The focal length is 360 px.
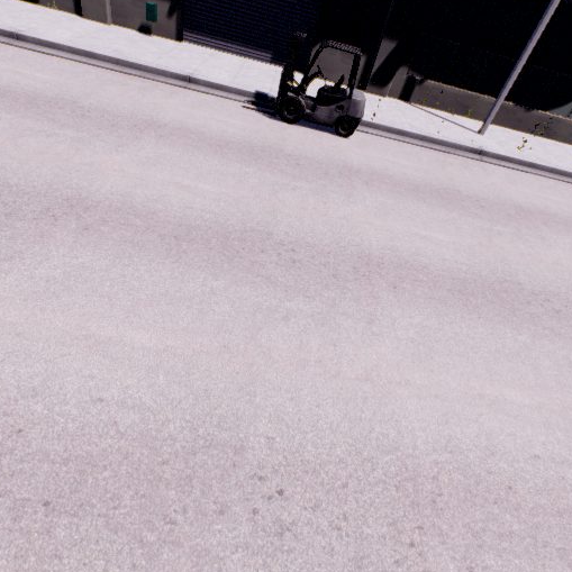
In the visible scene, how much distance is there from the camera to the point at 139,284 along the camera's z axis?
496 cm

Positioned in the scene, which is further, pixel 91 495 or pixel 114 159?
pixel 114 159

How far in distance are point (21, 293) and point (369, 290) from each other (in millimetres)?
4770

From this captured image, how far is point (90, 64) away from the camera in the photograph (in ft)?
34.8

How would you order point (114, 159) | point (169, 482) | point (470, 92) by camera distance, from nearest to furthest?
1. point (169, 482)
2. point (114, 159)
3. point (470, 92)

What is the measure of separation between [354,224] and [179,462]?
5.35 meters

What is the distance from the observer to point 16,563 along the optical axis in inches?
111

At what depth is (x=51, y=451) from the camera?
11.0 ft

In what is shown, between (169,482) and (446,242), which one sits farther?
(446,242)

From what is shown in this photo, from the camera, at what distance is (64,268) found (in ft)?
16.1

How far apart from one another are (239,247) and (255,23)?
12003 millimetres

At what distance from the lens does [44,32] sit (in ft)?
36.4

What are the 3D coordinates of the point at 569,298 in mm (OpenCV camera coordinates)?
(5612, 230, 6945)

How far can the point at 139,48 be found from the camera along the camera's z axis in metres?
12.0

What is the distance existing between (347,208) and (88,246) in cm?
496

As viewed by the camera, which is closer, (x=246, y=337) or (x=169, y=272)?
(x=246, y=337)

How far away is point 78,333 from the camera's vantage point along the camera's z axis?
425 centimetres

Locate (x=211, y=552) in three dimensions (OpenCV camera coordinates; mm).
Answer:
(-604, 2181, 3075)

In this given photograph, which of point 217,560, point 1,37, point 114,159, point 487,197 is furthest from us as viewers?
point 1,37

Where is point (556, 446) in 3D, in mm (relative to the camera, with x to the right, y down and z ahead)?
(3380, 1991, 4454)

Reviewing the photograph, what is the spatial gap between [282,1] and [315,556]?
1611cm

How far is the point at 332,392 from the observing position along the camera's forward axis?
4.36 meters

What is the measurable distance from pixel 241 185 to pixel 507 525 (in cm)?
666
